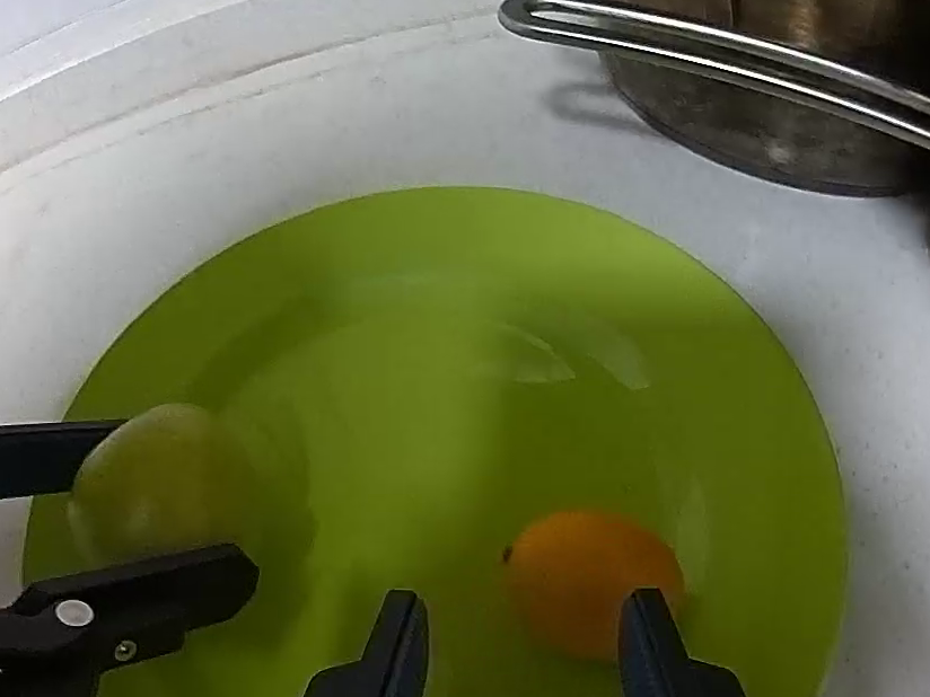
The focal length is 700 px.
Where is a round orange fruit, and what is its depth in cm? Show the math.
Pixel: (571, 564)
Endpoints: (527, 624), (651, 532)
Size in the image = sqrt((651 - 527)**2 + (624 - 532)**2) = 154 px
Physical size ~ 3.4 cm
Distance = focal length * physical size / size in the image = 700 * 3.4 / 154 = 15.5 cm
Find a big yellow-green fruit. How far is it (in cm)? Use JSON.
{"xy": [170, 483], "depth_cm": 13.6}
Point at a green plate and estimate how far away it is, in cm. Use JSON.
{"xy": [433, 371], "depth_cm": 20.2}
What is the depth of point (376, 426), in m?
0.19
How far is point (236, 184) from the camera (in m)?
0.27
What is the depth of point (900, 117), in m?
0.18
